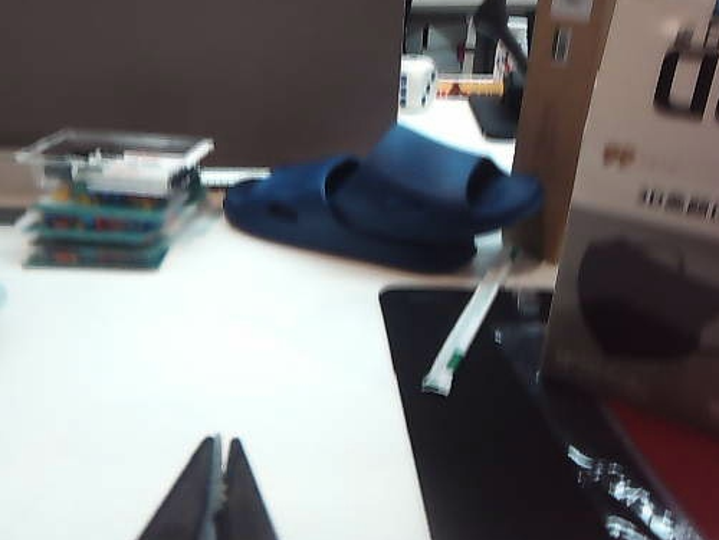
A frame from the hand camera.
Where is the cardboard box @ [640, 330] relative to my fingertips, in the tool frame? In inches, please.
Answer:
Using the gripper's own axes, the move from the fingertips to the cardboard box @ [640, 330] is 8.7 in to the right, 7.8 in down and 9.5 in forward.
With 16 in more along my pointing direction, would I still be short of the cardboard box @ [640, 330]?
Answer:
no
